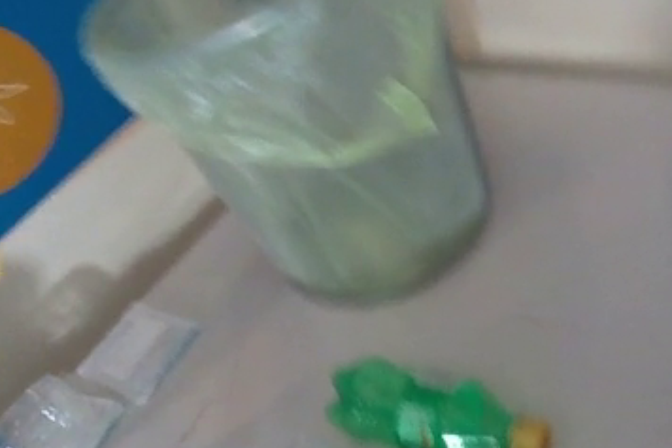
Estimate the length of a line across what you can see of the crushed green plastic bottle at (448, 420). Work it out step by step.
Real size ≈ 15.4 cm
Endpoints: (337, 394), (550, 444)
Size in pixels = √((550 - 337)² + (444 - 394)²) = 219 px
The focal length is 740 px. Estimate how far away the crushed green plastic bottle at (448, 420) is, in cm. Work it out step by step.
Distance from the camera = focal length · real size / size in pixels = 740 · 15.4 / 219 = 52.0 cm
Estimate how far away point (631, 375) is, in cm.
50.8
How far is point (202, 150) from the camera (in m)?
0.51
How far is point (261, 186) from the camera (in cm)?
54.7
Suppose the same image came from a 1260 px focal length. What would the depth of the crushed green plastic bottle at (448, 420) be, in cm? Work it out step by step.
Distance from the camera = focal length · real size / size in pixels = 1260 · 15.4 / 219 = 88.6 cm
